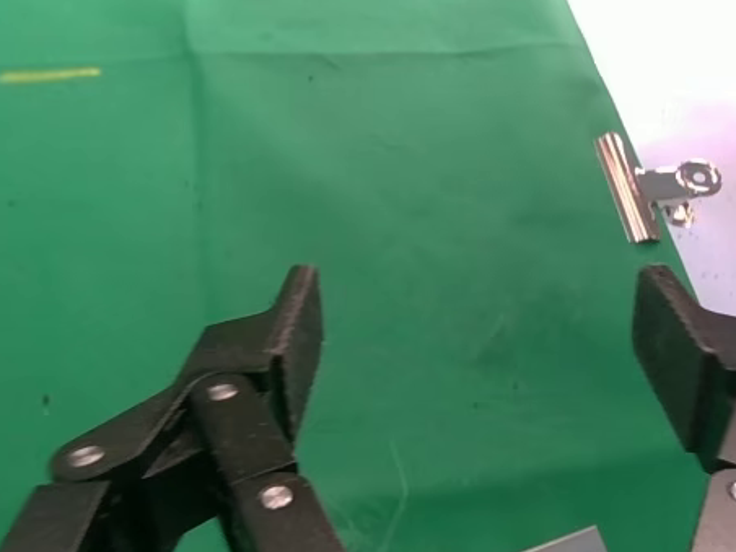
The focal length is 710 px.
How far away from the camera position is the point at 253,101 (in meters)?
0.396

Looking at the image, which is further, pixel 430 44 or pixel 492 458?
pixel 430 44

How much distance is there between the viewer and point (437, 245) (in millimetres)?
355

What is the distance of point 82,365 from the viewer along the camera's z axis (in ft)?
1.005

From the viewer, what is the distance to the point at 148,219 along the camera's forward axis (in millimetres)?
349

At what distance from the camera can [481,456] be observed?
299 millimetres

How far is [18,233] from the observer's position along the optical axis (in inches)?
13.34

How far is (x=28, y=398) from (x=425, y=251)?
0.600 feet

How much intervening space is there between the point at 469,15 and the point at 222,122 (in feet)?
0.592

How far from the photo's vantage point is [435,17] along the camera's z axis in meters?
0.450

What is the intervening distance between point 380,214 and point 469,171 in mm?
59

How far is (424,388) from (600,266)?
11.8 centimetres

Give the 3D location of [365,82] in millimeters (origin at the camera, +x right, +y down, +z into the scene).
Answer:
(-1, -112, 412)

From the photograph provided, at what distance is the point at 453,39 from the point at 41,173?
0.245 meters

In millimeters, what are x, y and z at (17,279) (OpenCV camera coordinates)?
(-152, 1, 326)

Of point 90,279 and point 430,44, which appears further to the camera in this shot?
point 430,44

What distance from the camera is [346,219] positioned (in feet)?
1.179

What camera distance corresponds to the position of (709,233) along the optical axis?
39.8 cm

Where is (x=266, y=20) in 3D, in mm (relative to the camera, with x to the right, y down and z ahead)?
(-60, -154, 433)

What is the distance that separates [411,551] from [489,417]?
6.6cm

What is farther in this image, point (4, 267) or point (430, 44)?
point (430, 44)
